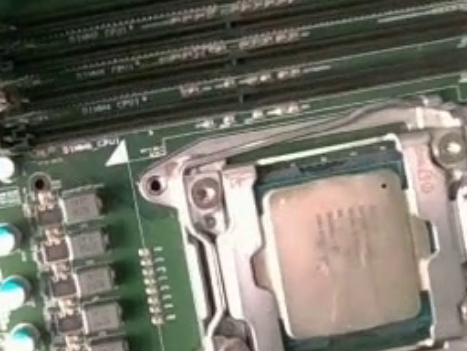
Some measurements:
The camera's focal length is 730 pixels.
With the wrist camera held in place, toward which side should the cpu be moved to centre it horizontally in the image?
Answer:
Left.
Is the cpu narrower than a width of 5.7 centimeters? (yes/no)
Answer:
Yes.
